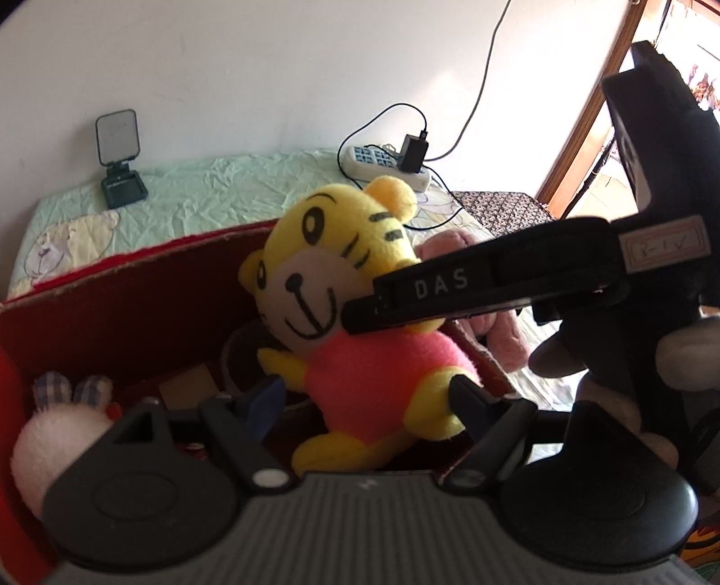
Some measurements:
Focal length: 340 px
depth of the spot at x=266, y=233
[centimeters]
22.0

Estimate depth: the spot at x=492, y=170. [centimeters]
104.2

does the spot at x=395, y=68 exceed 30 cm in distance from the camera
yes

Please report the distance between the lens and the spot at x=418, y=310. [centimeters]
11.4

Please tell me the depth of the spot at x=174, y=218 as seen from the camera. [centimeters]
39.5

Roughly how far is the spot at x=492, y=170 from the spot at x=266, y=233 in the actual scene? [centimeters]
103.6

